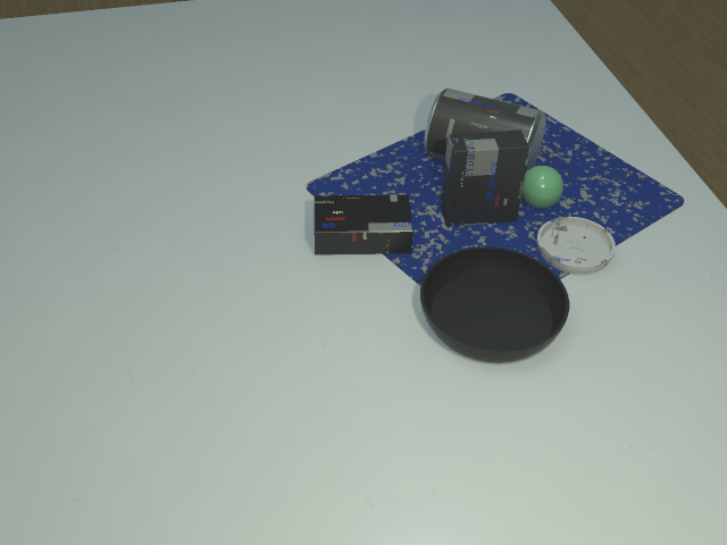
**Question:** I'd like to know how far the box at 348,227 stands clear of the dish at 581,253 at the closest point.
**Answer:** 12.1 cm

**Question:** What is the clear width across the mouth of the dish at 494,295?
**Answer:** 12.3 cm

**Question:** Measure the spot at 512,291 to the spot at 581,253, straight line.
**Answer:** 8.9 cm

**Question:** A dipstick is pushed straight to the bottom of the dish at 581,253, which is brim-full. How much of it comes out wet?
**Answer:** 0.8 cm

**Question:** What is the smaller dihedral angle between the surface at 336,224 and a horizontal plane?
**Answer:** 0°

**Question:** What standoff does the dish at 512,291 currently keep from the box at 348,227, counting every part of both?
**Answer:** 4.2 cm

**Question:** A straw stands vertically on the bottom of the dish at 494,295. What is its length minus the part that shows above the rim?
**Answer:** 2.3 cm

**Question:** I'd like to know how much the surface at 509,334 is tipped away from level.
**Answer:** 0°

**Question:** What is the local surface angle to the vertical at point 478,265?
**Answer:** 25°

